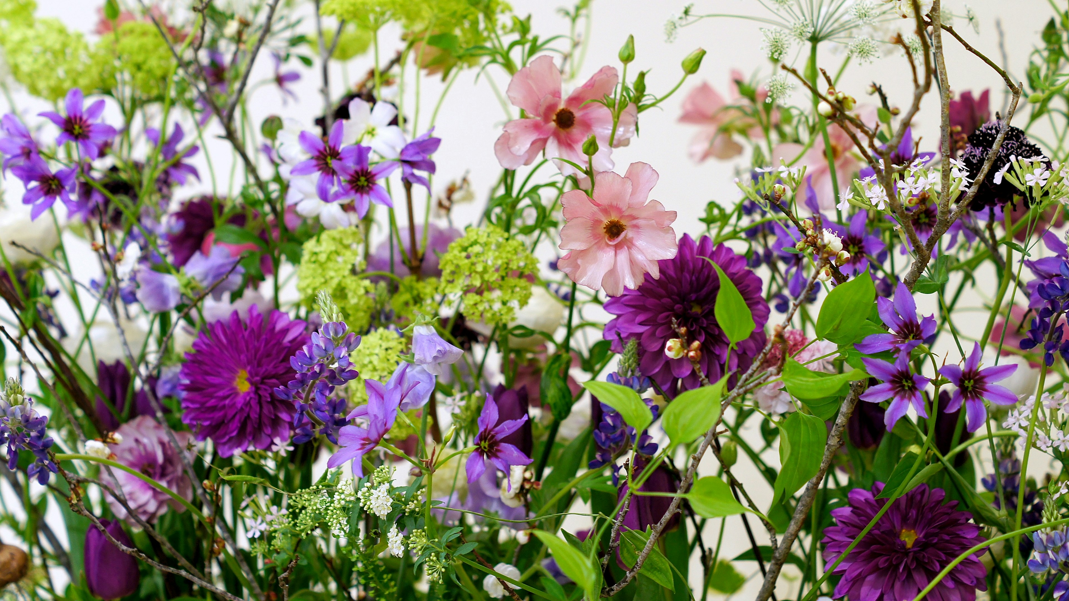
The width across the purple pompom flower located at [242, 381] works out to 7.7 centimeters.
